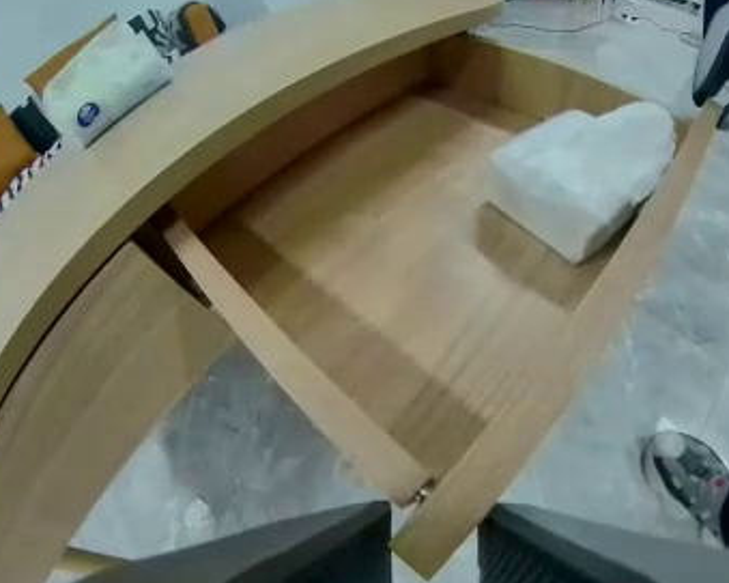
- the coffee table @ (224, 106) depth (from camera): 20 centimetres
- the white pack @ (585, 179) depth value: 17 centimetres
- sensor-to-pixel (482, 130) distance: 28 centimetres
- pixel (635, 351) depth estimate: 43 centimetres
